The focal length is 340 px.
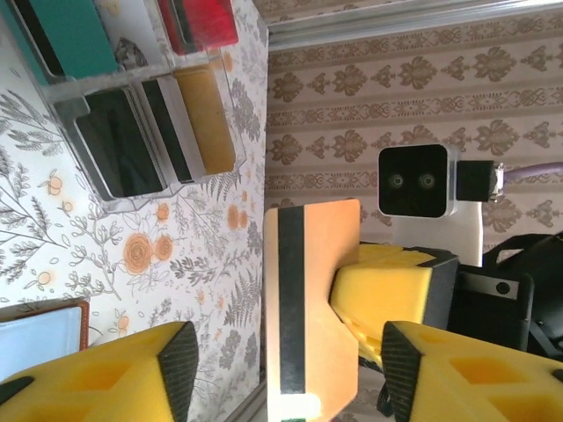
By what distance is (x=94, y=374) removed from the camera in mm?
70

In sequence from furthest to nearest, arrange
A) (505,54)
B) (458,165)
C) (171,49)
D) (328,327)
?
(505,54)
(171,49)
(458,165)
(328,327)

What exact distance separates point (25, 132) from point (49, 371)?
22.9 centimetres

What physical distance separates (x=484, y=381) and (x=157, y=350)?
0.223 ft

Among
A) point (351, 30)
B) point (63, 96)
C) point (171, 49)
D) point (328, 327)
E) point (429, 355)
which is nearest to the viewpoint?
point (429, 355)

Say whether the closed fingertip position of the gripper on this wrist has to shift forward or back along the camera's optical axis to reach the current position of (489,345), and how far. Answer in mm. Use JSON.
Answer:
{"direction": "back", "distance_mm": 21}

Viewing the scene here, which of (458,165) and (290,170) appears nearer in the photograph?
(458,165)

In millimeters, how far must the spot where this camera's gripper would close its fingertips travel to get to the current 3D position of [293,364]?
26

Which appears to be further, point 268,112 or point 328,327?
point 268,112

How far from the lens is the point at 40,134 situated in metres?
0.241

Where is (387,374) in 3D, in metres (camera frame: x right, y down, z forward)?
(0.027, 0.043, 0.091)

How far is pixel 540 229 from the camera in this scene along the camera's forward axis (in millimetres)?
598

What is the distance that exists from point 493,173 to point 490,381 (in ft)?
0.479

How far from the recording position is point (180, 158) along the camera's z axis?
0.287 m

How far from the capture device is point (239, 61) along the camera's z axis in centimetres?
56.7

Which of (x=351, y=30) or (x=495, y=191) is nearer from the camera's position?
(x=495, y=191)

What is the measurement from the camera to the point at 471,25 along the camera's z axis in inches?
25.89

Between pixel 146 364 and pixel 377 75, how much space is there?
0.742 metres

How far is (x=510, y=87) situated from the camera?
629mm

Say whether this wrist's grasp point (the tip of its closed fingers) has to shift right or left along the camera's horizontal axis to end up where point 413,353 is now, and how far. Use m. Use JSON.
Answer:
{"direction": "right", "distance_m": 0.026}

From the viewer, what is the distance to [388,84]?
27.37 inches

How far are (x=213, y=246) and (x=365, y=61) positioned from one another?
20.05 inches

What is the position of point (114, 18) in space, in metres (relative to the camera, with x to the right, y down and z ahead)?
(-0.120, -0.136, 0.239)

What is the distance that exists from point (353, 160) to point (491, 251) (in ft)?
1.543

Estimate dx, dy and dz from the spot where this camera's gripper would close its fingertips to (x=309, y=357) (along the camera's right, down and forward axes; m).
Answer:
(0.007, 0.017, 0.026)

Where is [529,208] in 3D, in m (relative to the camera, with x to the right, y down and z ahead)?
(0.437, -0.005, 0.605)

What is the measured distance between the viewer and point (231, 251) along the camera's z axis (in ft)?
1.758
